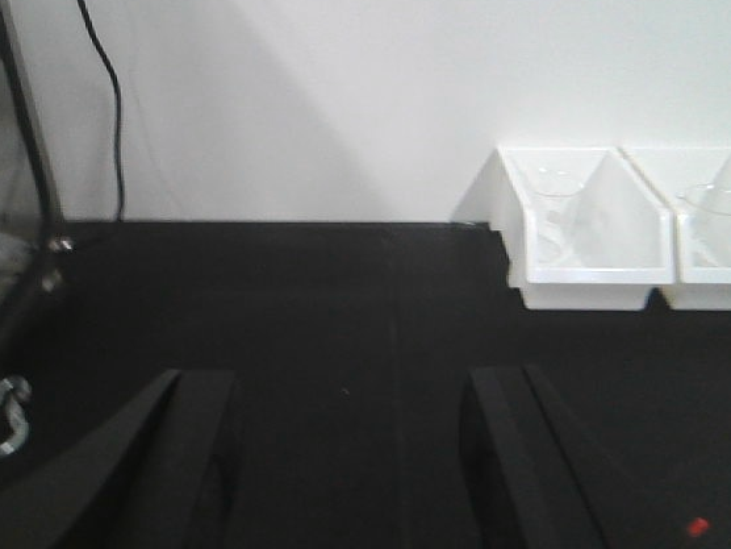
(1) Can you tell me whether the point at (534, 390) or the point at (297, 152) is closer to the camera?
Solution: the point at (534, 390)
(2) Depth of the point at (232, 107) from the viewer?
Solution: approximately 81.2 cm
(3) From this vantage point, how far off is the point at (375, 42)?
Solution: approximately 77.1 cm
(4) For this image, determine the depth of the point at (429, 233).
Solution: approximately 87.7 cm
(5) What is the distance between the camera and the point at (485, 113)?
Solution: approximately 82.3 cm
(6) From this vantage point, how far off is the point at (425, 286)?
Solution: approximately 77.2 cm
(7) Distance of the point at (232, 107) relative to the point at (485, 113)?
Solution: approximately 32.2 cm
